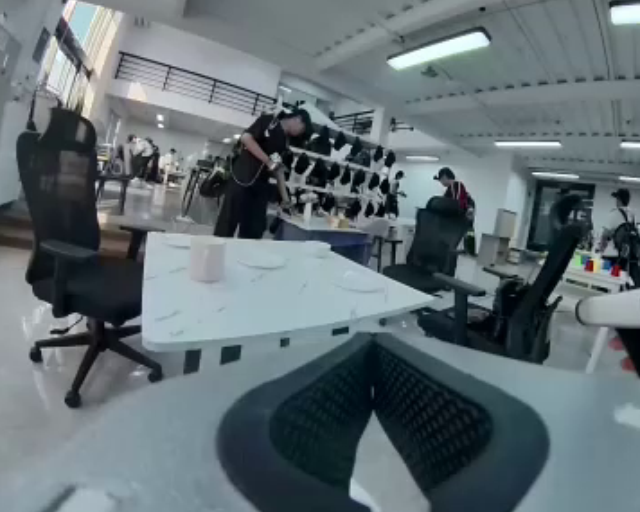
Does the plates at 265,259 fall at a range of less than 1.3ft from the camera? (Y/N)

N

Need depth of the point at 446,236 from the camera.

7.6ft

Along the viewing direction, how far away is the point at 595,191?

13.4ft

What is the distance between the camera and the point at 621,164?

11.1ft

